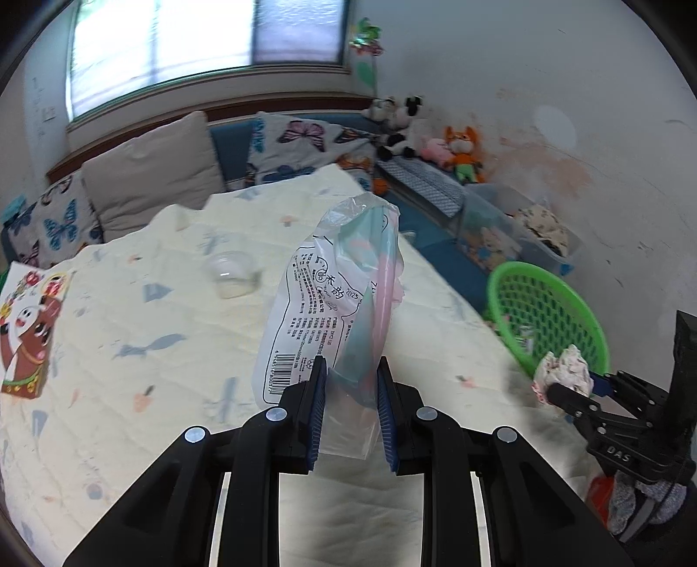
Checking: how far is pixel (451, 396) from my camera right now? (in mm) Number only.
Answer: 244
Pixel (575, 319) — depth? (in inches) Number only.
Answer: 14.8
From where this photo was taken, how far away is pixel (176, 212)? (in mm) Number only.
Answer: 403
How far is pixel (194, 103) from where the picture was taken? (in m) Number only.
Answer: 1.147
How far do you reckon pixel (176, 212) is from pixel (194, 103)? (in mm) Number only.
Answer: 1448
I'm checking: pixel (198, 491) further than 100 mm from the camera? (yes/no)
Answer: no
